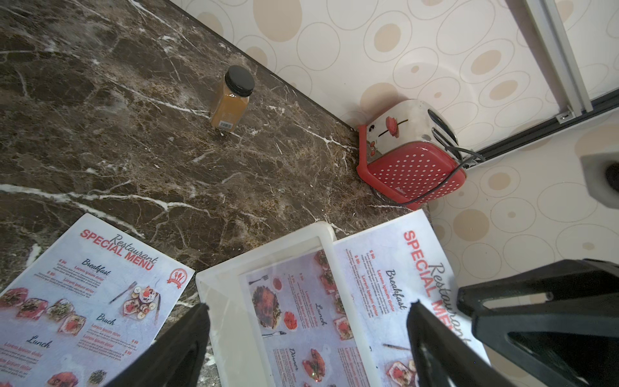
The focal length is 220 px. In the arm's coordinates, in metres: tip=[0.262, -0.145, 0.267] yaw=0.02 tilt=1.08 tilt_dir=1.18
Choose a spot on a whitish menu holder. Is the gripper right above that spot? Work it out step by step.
Whitish menu holder: pixel (243, 367)
Spot straight below the gripper: (187, 314)
Error right in the image ~ 0.058 m
Error up in the image ~ -0.050 m
Image right, in the arm's axes = (cos(yaw), sin(yaw)) = (cos(0.02), sin(0.02)) = (1.000, 0.020)
Image up, in the arm's axes = (-sin(yaw), cos(yaw)) = (-0.020, 1.000)
Move = error right * image right + error up * image up = 0.058 * (1.000, 0.020) + (-0.050) * (-0.020, 1.000) = (0.059, -0.049) m
New position = tip + move = (0.262, -0.145) + (0.059, -0.049) = (0.321, -0.194) m
Length of the move = sqrt(0.059**2 + (-0.049)**2) = 0.077 m
Lined up (within 0.02 m)? 0.077 >= 0.02, so no
